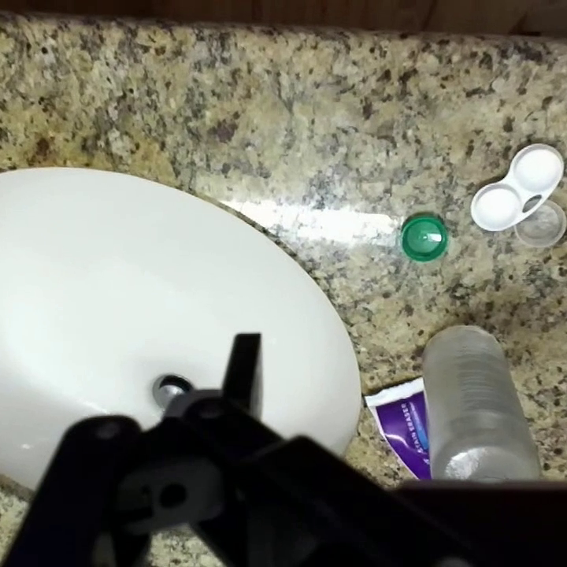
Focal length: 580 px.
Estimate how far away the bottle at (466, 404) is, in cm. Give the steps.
Actual size: about 5.3 cm
Edge pixels: (426, 408), (520, 400)
Apparent size = sqrt((520 - 426)^2 + (408 - 400)^2) = 94 px
Depth = focal length * actual size / apparent size = 580 * 5.3 / 94 = 32.7 cm
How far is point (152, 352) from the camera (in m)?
0.469
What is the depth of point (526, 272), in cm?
39.1
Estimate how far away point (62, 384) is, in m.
0.501
